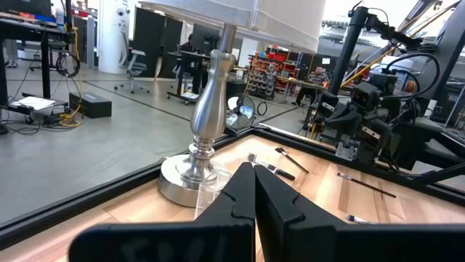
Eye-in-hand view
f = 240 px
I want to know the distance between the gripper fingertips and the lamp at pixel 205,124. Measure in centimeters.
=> About 28.0 centimetres.
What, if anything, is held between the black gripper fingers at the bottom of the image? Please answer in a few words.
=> Nothing appears to be held
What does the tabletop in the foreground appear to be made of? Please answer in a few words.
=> Light-coloured wood
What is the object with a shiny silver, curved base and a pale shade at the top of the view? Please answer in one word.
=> Lamp
